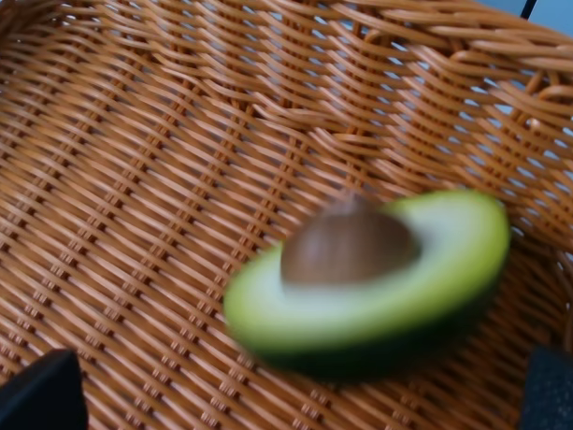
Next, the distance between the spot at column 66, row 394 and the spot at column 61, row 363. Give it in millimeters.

about 6 millimetres

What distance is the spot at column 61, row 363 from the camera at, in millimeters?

about 107 millimetres

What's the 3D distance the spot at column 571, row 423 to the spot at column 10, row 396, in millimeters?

about 97 millimetres

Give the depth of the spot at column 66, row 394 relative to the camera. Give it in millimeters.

about 107 millimetres

